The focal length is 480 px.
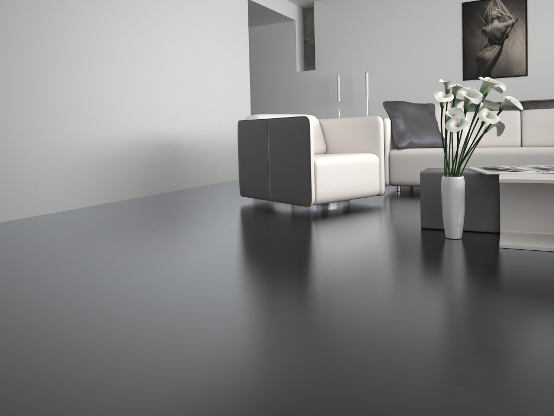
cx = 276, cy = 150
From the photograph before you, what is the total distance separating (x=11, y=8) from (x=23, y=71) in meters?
0.43

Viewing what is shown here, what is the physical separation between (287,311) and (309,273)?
0.40 m

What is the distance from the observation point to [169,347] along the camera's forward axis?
4.06ft

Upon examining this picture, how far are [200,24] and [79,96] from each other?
183cm

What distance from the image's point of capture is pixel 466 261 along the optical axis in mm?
1968

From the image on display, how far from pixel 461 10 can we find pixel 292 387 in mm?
6107

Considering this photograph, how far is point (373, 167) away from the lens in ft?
11.6

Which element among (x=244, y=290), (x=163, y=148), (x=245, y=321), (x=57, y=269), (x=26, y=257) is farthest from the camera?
(x=163, y=148)

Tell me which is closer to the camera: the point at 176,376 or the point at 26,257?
the point at 176,376

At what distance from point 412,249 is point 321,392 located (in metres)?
1.30

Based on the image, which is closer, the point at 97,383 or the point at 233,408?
the point at 233,408

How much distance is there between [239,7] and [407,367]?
17.5 ft

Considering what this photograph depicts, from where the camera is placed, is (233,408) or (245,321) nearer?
(233,408)

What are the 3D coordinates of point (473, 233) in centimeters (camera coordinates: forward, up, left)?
(249, -43, -103)

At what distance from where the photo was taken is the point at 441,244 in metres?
2.28

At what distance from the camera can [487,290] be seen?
1.61 m

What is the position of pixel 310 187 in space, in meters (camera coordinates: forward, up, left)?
(3.17, -0.24, -0.22)

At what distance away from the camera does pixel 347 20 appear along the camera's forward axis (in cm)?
689

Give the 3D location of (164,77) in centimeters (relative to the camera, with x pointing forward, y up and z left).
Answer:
(465, 71, 110)

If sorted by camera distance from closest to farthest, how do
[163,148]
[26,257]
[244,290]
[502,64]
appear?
[244,290], [26,257], [163,148], [502,64]

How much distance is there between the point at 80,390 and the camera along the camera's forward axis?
1038 mm

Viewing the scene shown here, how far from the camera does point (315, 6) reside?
23.3ft

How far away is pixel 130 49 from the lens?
4264 mm
